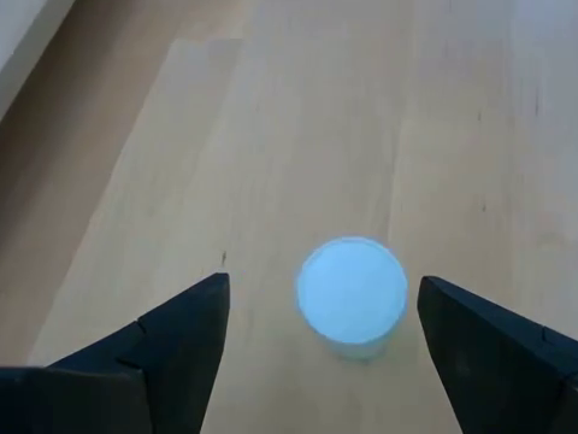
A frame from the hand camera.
1. What depth does the camera see the spot at (161, 349) at? [cm] Answer in JSON.
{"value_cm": 6.4}
2. Which object, the spot at (273, 19) or the spot at (198, 306), has more distance to the camera? Answer in JSON.
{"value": "spot at (273, 19)"}
3. Can you measure the spot at (453, 207) to the spot at (216, 258)? [cm] Answer in JSON.
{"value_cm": 10.2}
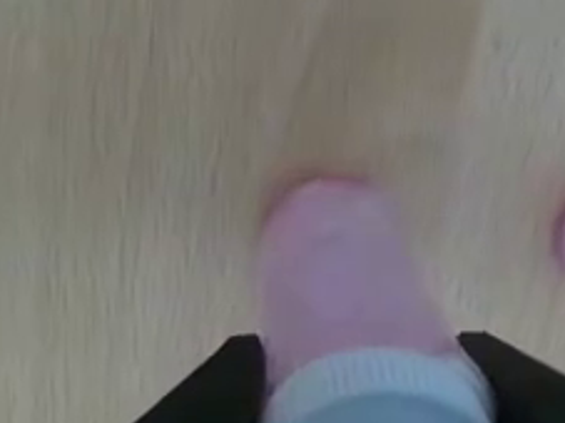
4. What depth does the camera see the spot at (113, 389) at? [cm] Answer in JSON.
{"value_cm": 14.6}
5. Which object, the spot at (105, 85) or the spot at (182, 362), has more distance to the camera? Answer in JSON.
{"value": "spot at (182, 362)"}
6. Can you measure the spot at (182, 362) to the spot at (113, 389)? [cm] Answer in JSON.
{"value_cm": 1.4}
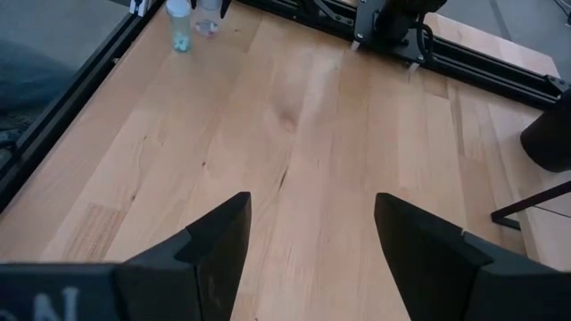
7. What depth does the camera see the spot at (272, 41) at? [cm] Answer in JSON.
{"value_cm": 44.2}
8. Which object, the spot at (85, 34) or the spot at (540, 242), has more distance to the camera? Answer in JSON.
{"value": "spot at (85, 34)"}
9. Can you measure the spot at (540, 242) to the spot at (85, 34)? [cm] Answer in JSON.
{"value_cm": 160.6}
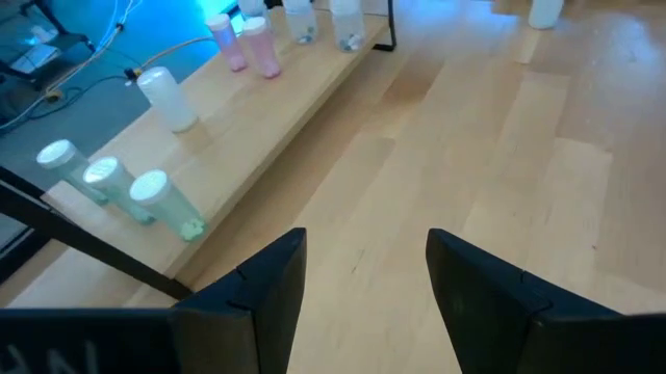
10. What depth does the camera see the spot at (435, 52) at? [cm] Answer in JSON.
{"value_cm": 44.7}
11. Can you measure the spot at (328, 151) to the spot at (91, 296)? [cm] Answer in JSON.
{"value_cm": 26.6}
